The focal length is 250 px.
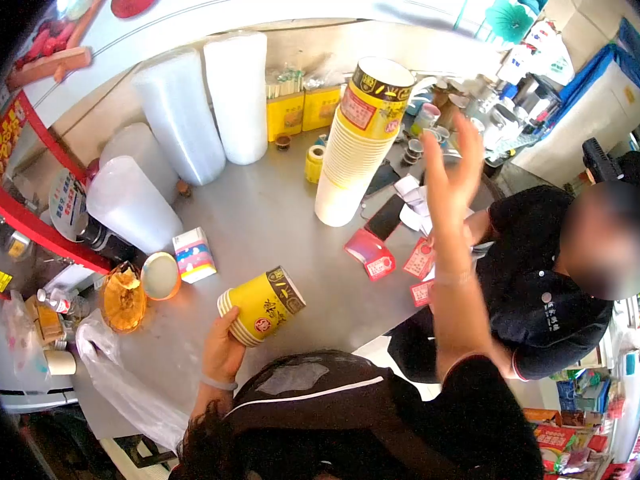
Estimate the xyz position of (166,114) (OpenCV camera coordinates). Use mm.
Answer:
(-386, -309, 463)

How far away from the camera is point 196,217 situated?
0.815 m

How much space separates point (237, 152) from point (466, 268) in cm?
69.0

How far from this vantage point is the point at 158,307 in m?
0.598

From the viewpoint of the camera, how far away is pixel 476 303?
0.927ft

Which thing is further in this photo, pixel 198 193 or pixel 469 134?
pixel 198 193

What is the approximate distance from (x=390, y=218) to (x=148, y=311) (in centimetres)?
79.5

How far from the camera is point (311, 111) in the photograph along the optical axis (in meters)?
0.729

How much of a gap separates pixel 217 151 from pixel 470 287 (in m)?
0.720

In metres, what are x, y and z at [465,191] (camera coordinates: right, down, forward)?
(0.173, -0.060, 0.253)

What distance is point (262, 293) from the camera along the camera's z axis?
0.393 m

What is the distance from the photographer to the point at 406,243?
0.677m

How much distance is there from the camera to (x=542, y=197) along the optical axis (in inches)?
16.02

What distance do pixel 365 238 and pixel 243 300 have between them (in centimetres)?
40.5

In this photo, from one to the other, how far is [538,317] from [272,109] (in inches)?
34.37

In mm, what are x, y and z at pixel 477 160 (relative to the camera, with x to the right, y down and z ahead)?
(188, -98, 242)

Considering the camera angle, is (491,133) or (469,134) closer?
(469,134)

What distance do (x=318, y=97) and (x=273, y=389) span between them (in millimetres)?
764

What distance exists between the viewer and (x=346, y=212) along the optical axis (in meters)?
0.636

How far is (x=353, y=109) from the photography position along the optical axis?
1.092ft
